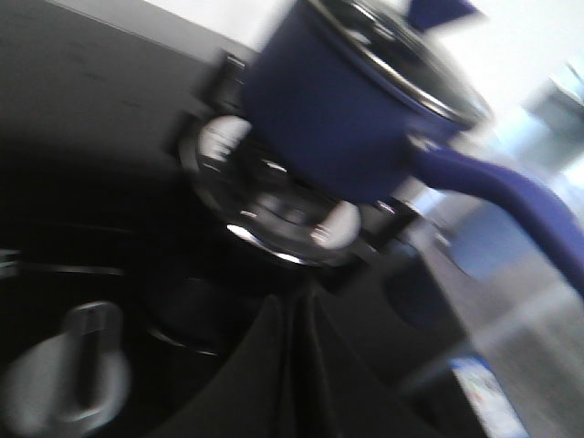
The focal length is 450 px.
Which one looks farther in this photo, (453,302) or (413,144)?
(453,302)

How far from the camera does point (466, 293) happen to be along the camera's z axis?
0.471m

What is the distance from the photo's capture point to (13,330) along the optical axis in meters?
0.206

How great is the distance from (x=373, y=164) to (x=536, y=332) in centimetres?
34.8

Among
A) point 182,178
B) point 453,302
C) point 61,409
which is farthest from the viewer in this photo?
point 453,302

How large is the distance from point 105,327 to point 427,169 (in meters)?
0.169

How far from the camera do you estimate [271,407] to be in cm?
6.5

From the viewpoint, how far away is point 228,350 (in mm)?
260

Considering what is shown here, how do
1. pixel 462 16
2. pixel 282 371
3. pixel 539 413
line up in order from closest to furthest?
pixel 282 371 < pixel 462 16 < pixel 539 413

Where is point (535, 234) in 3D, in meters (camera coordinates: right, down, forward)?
(0.093, 0.013, 0.174)

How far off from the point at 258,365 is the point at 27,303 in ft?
0.611

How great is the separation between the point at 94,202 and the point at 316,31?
16.9 cm

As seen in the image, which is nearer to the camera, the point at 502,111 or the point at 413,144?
the point at 413,144

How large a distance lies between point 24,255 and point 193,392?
11.2cm

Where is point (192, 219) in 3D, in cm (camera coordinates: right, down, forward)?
(-7.0, 1.3, 31.5)

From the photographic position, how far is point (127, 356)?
0.227 m

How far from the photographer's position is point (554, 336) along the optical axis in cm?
51.5

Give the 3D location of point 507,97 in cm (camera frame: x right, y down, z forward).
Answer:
(41.6, -20.0, 87.6)

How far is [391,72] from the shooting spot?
24.6cm

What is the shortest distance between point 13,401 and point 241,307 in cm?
13.3

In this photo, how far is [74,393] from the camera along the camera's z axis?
0.165 metres

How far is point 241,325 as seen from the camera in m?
0.280

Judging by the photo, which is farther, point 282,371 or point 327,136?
point 327,136
